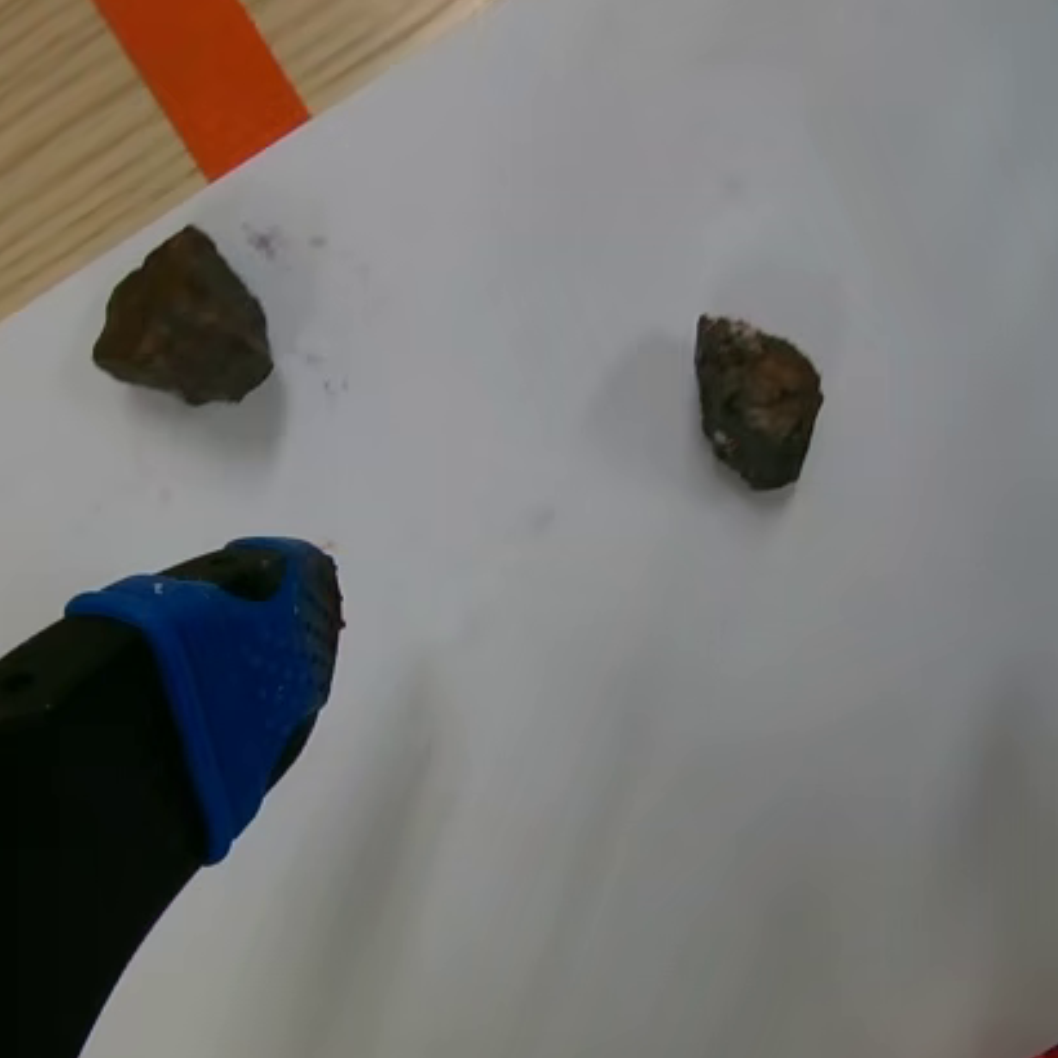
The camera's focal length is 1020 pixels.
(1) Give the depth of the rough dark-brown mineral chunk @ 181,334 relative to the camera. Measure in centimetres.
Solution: roughly 14.7 cm
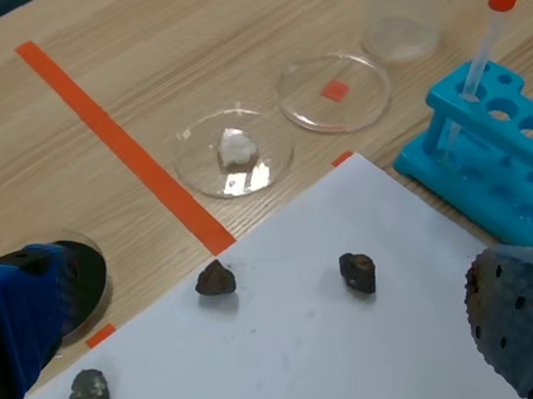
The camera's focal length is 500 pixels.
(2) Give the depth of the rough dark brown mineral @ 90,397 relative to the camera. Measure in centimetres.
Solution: roughly 27.9 cm
